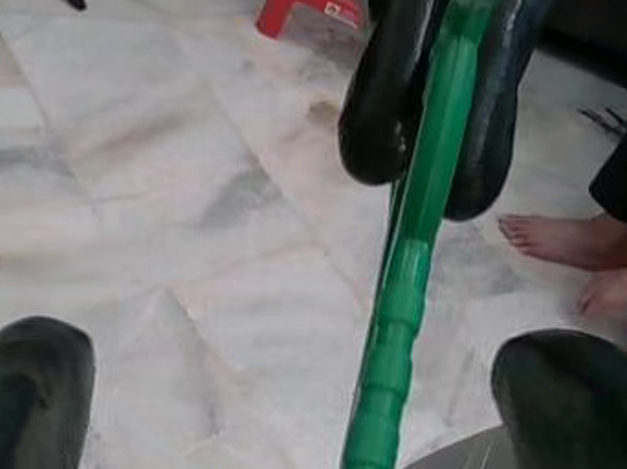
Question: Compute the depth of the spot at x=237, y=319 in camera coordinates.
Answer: Approximately 108.2 cm

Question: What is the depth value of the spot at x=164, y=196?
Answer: Approximately 120.7 cm

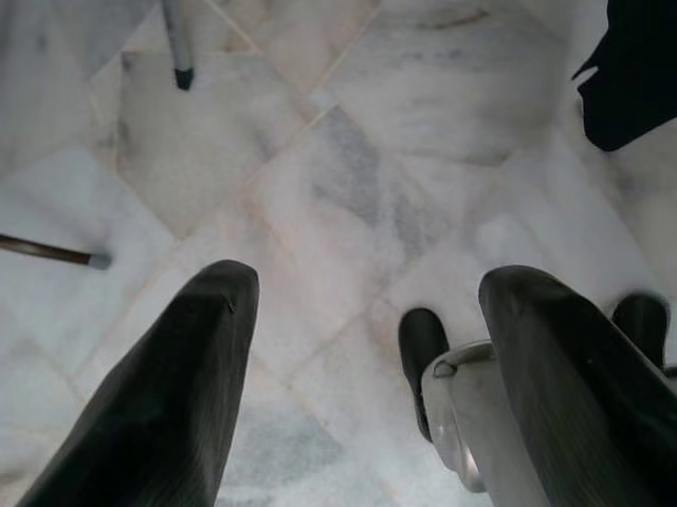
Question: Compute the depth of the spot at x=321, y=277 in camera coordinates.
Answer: Approximately 65.0 cm

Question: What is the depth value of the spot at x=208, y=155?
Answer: Approximately 68.0 cm

